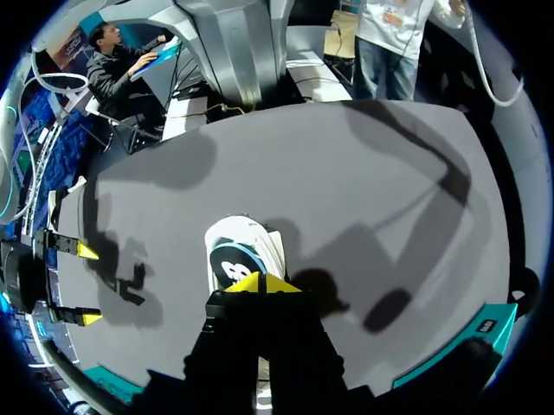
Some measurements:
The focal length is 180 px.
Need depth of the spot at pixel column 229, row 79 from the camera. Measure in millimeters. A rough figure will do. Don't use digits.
Five hundred thirty-two millimetres.

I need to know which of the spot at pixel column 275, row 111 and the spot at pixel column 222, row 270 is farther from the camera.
The spot at pixel column 275, row 111.

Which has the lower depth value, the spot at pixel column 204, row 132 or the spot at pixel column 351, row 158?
The spot at pixel column 351, row 158.

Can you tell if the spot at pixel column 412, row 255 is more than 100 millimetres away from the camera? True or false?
True.

